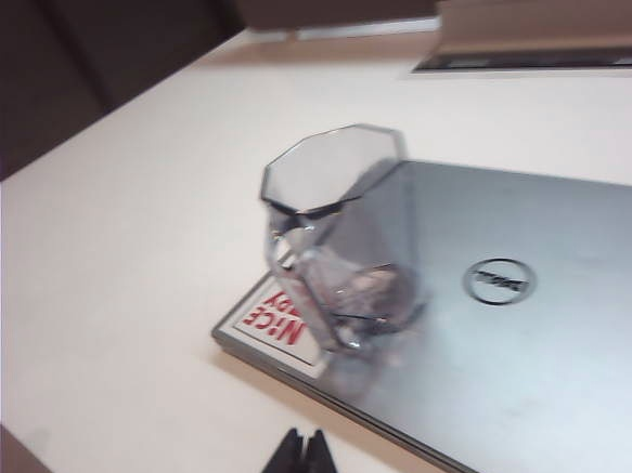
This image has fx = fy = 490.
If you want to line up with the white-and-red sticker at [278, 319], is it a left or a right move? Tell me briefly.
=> It's left for the white-and-red sticker at [278, 319].
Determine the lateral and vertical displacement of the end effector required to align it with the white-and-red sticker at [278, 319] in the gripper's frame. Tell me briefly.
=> Move the gripper 45 mm left and 126 mm down.
